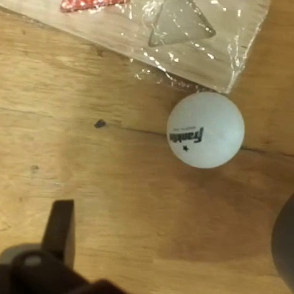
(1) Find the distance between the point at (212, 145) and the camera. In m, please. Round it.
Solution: 0.22
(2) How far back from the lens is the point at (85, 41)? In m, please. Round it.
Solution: 0.25
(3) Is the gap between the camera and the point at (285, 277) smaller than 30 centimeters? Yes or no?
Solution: yes
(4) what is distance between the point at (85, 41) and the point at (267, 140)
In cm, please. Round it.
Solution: 12
